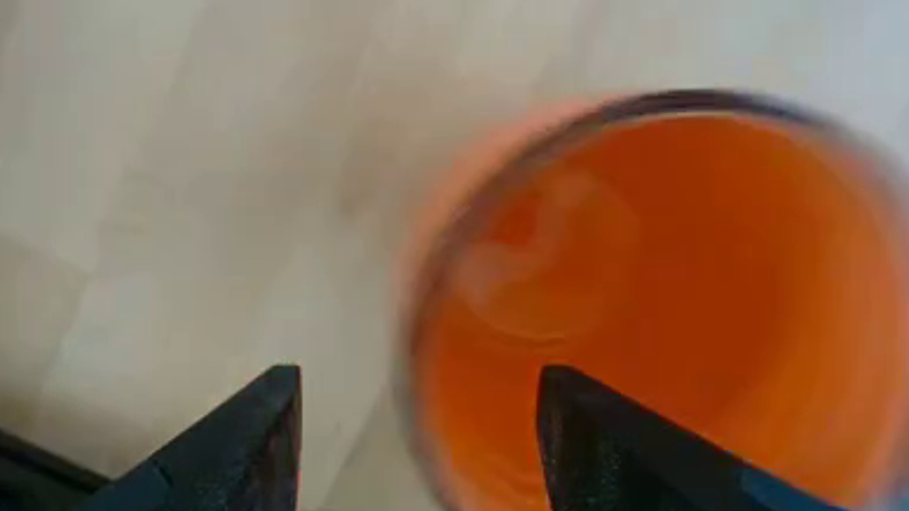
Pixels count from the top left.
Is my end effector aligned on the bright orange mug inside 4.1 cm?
Nope

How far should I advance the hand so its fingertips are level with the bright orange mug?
10.7 cm

